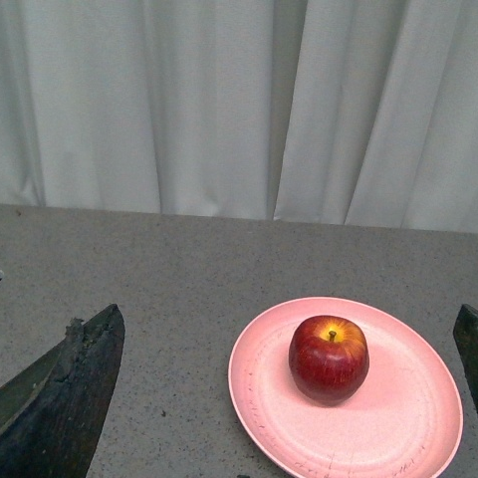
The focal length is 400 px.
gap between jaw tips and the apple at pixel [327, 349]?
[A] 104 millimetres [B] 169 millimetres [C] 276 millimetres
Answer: C
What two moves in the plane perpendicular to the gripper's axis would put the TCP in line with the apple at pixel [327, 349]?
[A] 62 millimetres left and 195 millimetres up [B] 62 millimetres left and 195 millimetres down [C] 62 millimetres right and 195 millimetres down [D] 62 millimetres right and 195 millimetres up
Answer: C
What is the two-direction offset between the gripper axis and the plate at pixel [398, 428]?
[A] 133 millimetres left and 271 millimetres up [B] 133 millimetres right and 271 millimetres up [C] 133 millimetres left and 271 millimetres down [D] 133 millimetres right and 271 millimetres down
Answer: D
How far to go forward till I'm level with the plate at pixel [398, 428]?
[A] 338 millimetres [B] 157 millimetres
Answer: B
